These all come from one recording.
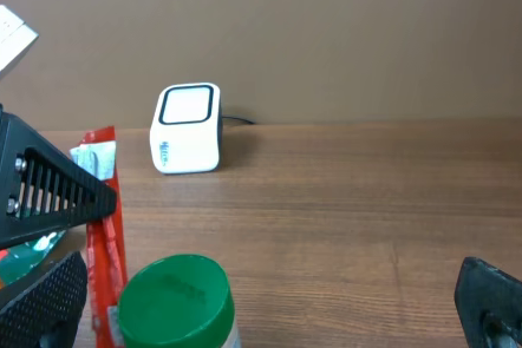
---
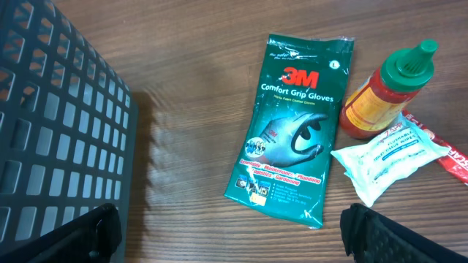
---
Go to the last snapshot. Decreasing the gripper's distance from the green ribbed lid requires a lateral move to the right.
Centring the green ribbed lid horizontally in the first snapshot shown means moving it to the right.
